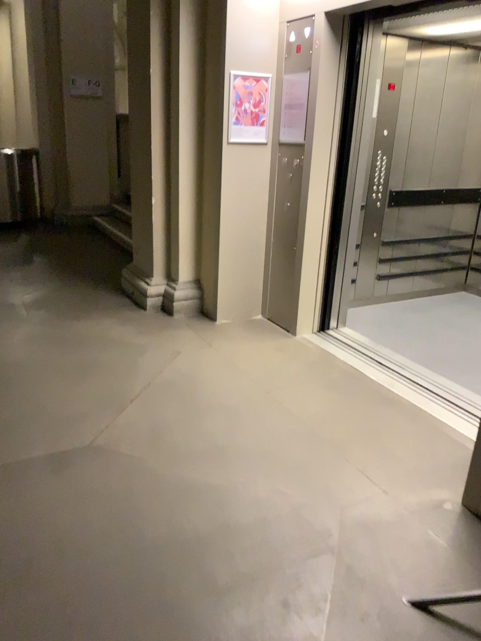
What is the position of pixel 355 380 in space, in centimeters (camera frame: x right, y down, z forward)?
(71, 41, 327)

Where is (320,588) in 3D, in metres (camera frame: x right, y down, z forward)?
(0.27, 0.91, 1.77)

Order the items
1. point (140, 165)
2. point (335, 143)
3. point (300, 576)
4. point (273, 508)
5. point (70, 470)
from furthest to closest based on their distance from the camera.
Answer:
point (140, 165), point (335, 143), point (70, 470), point (273, 508), point (300, 576)

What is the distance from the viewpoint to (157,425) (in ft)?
8.84

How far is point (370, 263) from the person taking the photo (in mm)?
4508

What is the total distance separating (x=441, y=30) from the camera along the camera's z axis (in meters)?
3.37

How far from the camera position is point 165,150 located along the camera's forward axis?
4051mm

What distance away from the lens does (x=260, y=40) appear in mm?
3582

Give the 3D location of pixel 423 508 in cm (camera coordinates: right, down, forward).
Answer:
(75, 79, 218)

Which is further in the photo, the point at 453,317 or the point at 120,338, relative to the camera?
the point at 453,317

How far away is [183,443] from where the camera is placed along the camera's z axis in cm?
256

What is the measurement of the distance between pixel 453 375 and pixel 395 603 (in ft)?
6.17

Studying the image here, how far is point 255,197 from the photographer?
13.0 feet

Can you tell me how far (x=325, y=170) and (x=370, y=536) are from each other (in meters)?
2.39

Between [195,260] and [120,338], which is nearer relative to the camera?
[120,338]

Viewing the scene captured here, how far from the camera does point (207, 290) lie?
13.6 feet

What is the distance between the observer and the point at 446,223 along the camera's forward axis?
15.8 ft

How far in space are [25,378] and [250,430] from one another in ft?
4.55

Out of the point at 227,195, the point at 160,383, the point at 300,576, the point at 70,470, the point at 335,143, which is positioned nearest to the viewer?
the point at 300,576

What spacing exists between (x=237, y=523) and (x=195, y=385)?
1189 millimetres

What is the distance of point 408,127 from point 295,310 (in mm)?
1750

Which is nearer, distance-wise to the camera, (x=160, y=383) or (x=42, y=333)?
(x=160, y=383)

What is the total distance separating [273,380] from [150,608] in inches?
68.0
